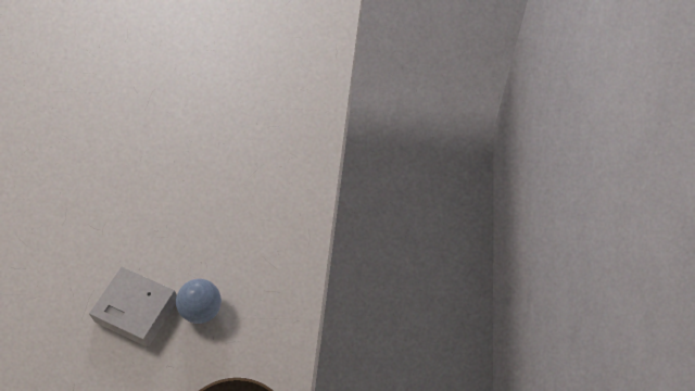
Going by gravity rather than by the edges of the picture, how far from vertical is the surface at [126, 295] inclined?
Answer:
90°
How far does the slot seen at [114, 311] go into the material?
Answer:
4 mm
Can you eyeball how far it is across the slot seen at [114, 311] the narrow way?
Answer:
9 mm
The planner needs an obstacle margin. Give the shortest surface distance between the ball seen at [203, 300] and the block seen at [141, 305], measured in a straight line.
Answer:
7 mm
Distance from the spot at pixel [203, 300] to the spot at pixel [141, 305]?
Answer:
76 mm
